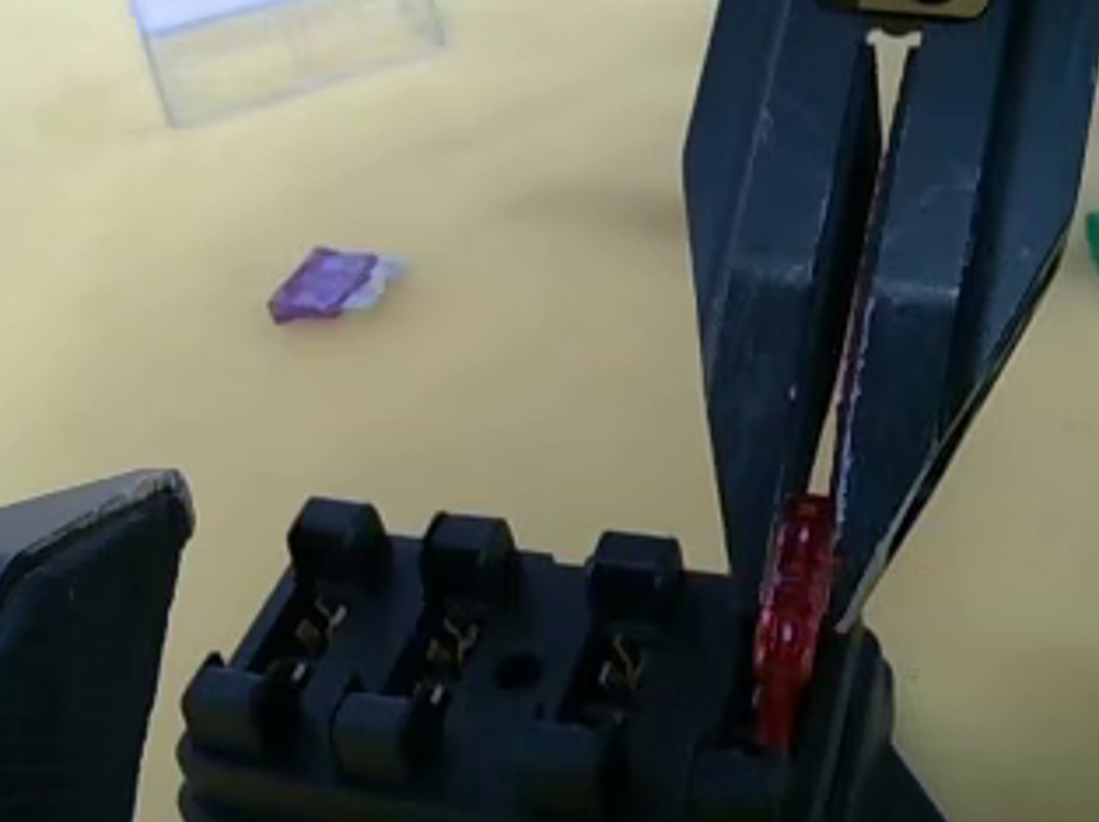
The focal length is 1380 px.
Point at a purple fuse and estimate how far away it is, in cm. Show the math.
Location: (330, 285)
Edges: (279, 288), (397, 278)
Size in pixels = √((397 − 279)² + (288 − 278)²) = 118 px
Real size ≈ 2.1 cm
Depth = focal length × real size / size in pixels = 1380 × 2.1 / 118 = 24.6 cm
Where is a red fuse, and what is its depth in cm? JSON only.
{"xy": [796, 589], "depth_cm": 12.0}
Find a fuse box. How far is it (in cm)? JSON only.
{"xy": [551, 799], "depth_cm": 11.9}
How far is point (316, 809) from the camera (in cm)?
13.0
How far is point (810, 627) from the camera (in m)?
0.119
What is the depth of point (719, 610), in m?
0.131
